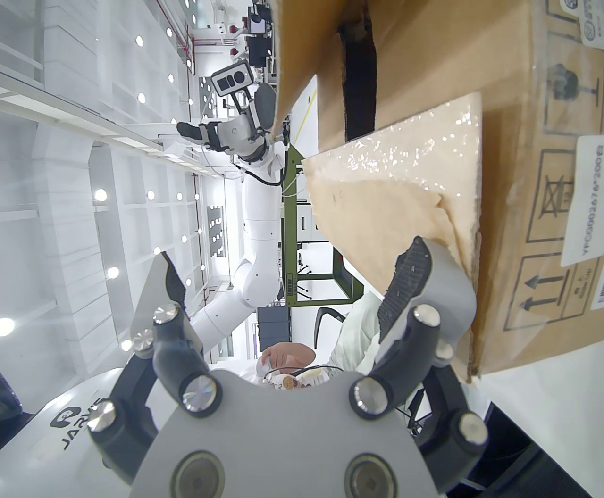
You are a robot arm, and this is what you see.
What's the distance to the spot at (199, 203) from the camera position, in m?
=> approximately 6.995 metres
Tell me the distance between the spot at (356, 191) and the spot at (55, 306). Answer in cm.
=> approximately 534.8 centimetres
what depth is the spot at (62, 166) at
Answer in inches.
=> approximately 136.1 inches
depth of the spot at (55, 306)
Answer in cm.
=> approximately 347.2 centimetres
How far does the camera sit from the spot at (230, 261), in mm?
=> approximately 7008 millimetres
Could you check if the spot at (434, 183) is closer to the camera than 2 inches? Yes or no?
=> no
